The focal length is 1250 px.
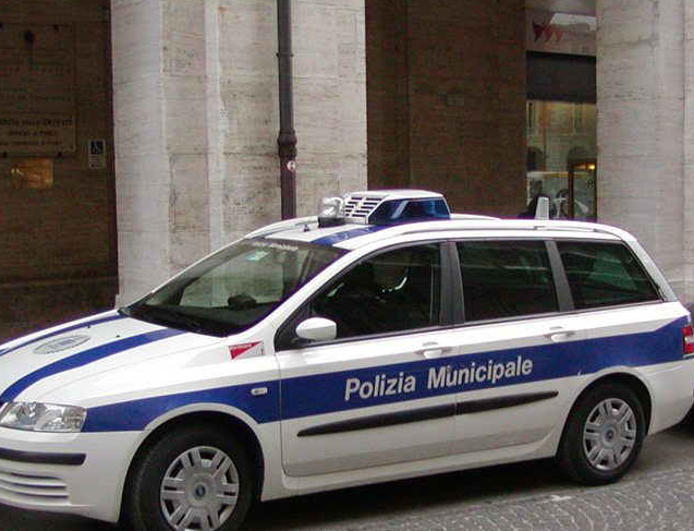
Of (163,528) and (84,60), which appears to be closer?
(163,528)

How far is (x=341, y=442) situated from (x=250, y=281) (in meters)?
1.08

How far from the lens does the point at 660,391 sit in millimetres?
7840

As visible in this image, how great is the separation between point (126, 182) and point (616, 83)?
18.8 ft

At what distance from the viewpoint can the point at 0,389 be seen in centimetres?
622

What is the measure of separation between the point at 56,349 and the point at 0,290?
24.7 feet

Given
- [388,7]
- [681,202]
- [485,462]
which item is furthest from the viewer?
[388,7]

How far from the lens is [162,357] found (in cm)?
620

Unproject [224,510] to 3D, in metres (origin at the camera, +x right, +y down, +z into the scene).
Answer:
(-0.61, 1.23, 6.24)

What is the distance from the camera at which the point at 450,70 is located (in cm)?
1792

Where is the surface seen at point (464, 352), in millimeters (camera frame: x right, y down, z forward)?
(658, 487, 6963)

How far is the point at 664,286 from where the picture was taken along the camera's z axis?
8.07 meters

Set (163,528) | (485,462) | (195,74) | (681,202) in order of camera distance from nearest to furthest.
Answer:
(163,528)
(485,462)
(195,74)
(681,202)

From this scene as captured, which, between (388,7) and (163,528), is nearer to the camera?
(163,528)

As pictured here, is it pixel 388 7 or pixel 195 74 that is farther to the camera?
pixel 388 7

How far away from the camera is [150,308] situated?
24.1ft

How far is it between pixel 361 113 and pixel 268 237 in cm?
374

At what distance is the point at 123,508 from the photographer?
609 cm

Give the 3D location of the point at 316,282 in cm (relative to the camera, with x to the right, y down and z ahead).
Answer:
(-16, 9, 667)

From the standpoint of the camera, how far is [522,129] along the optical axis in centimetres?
1873

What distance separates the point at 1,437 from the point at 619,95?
9283 millimetres

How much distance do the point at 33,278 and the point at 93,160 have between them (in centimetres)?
156

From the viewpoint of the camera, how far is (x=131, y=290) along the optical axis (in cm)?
1066
